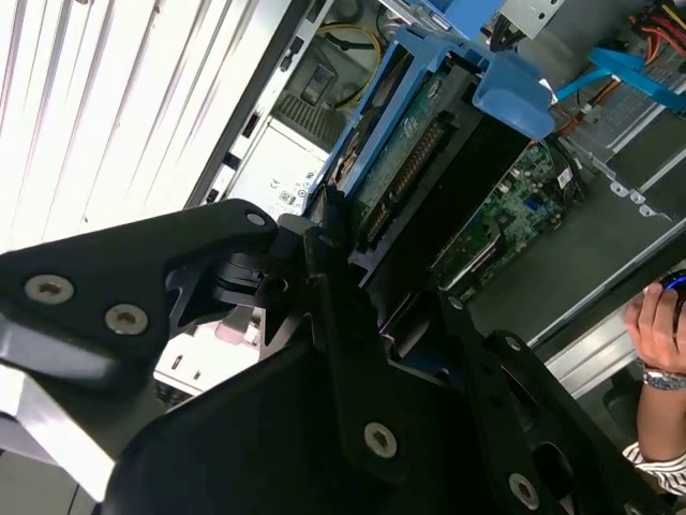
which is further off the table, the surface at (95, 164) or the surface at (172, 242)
the surface at (172, 242)

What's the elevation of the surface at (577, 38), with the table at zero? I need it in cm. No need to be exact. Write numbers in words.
zero centimetres

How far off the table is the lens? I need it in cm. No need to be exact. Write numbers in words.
forty-eight centimetres

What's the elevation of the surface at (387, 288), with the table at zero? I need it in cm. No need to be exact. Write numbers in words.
thirty-seven centimetres

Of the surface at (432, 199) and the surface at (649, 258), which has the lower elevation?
the surface at (649, 258)

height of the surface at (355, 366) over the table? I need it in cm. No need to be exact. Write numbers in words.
forty-three centimetres

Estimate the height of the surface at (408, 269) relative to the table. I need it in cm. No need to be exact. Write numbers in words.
thirty-seven centimetres

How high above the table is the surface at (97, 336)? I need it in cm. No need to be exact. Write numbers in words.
forty-three centimetres

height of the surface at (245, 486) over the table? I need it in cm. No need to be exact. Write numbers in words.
forty-five centimetres

